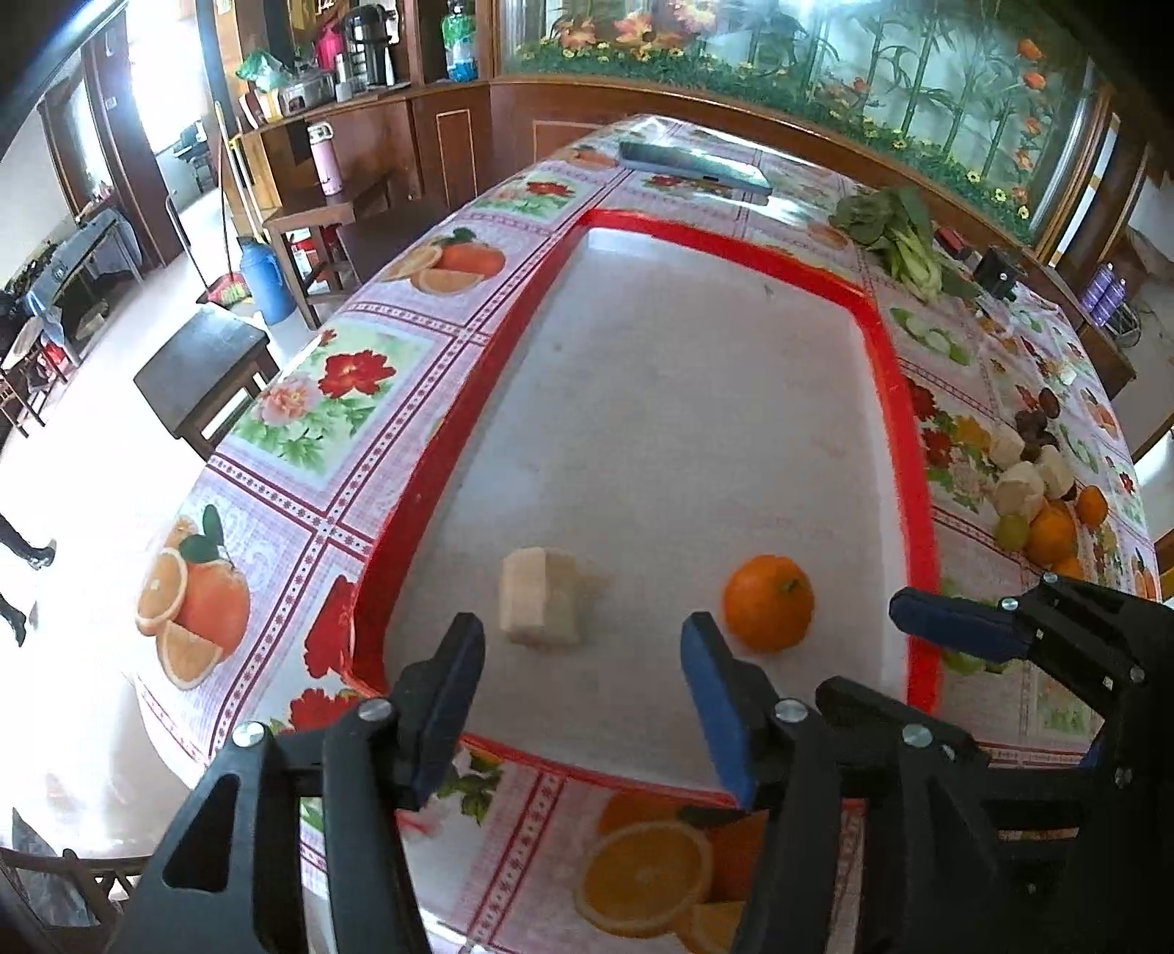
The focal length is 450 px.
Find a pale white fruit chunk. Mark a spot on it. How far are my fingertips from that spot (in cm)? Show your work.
Where the fingertips would meet: pixel (580, 622), depth ≈ 13.1 cm
Pale white fruit chunk: pixel (540, 581), depth ≈ 13.5 cm
Forward = object depth - fingertip depth = 13.5 - 13.1 = 0.4 cm
Right of the fingertips ≈ -1.2 cm
Down from the fingertips ≈ -1.2 cm
Total distance = √(forward² + right² + down²) = √(0.4² + (-1.2)² + (-1.2)²) = 1.7 cm
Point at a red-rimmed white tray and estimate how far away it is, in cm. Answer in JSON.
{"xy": [682, 402], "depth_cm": 20.6}
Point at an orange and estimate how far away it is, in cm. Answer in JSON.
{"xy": [768, 601], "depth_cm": 13.3}
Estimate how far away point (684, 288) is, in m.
0.253
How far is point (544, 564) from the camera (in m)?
0.137
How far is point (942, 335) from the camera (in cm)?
27.1
